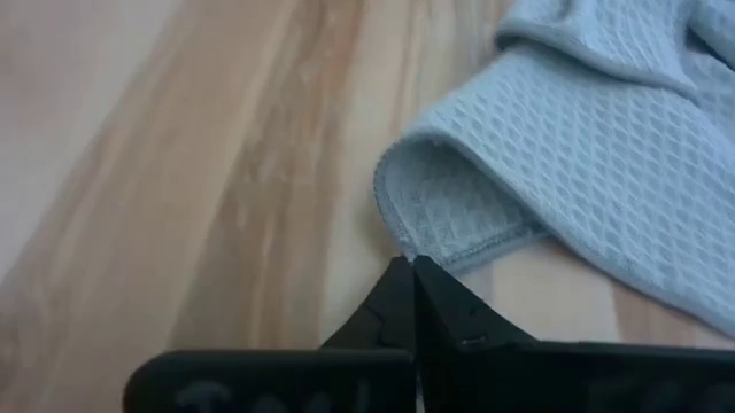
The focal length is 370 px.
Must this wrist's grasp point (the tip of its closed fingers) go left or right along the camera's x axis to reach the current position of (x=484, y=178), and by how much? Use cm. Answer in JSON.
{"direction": "right", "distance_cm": 2.6}

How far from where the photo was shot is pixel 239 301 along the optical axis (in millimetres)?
88

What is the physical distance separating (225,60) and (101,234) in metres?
0.064

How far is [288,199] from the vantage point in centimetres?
10.2

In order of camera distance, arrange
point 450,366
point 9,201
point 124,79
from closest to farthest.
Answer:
point 450,366, point 9,201, point 124,79

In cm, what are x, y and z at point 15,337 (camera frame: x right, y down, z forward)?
(-7.3, 2.7, 7.6)

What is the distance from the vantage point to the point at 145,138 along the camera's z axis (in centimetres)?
10.2

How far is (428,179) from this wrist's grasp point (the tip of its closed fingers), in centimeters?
2.9

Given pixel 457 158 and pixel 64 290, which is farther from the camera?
pixel 457 158

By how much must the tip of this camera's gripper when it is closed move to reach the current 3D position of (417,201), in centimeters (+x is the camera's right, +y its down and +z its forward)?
(0.3, -2.1, 0.0)

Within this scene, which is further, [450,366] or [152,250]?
[152,250]

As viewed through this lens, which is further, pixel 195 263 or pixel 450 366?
pixel 195 263

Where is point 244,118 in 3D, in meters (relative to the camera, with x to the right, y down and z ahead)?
(-0.037, -0.027, 0.111)

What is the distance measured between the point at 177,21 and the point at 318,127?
0.061 metres

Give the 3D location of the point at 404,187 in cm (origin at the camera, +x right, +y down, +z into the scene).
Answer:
(1.0, -0.6, 10.8)

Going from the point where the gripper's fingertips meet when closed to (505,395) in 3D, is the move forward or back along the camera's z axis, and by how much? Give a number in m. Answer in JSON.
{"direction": "back", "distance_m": 0.066}

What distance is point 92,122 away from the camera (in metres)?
0.101

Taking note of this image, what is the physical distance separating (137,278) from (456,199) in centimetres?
8.7

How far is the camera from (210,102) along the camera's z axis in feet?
0.364

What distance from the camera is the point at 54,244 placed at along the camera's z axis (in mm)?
85

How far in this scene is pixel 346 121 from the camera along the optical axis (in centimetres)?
11.8

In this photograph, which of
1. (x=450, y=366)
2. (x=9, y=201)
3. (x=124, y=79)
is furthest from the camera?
(x=124, y=79)

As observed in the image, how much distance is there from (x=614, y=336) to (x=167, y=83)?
0.502 ft

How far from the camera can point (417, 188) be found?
0.361 feet

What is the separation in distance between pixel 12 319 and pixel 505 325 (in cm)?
10.0

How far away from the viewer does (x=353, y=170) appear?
11.1cm

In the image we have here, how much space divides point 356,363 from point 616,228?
116 mm
